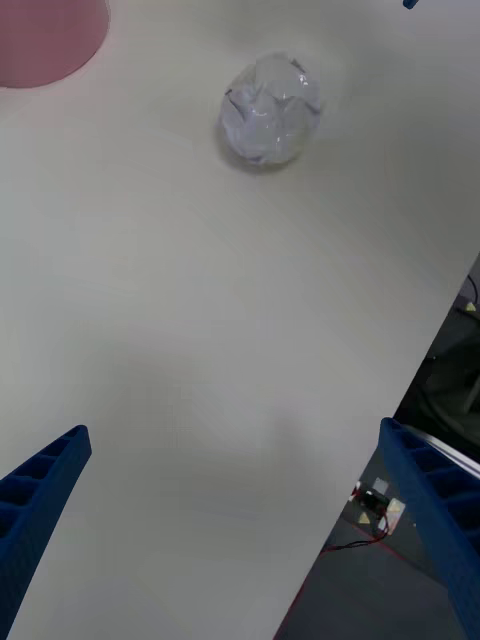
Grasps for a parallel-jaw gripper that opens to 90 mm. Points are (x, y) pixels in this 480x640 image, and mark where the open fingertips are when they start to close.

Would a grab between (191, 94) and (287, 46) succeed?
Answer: No

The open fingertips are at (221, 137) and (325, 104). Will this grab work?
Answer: Yes

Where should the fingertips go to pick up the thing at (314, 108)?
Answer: [[212, 114], [328, 115]]

